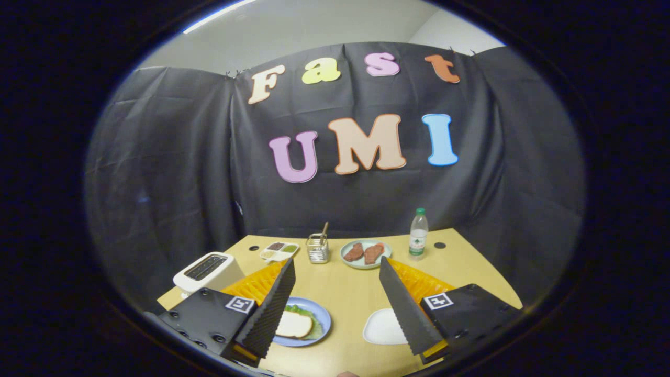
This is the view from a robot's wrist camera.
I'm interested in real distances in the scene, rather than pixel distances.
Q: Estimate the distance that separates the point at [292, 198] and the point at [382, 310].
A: The direct distance between the point at [292, 198] and the point at [382, 310] works out to 0.784 m.
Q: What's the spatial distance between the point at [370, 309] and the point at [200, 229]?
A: A string stretched from the point at [370, 309] to the point at [200, 229] would measure 0.936 m.
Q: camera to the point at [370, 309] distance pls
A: The point at [370, 309] is at a depth of 0.361 m.
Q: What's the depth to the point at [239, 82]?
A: From the viewpoint of this photo, the point at [239, 82] is 0.823 m away.
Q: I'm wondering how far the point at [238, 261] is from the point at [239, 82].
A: The distance separating the point at [239, 82] and the point at [238, 261] is roughly 1.340 m.
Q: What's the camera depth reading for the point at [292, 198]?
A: The point at [292, 198] appears at a camera distance of 0.950 m.
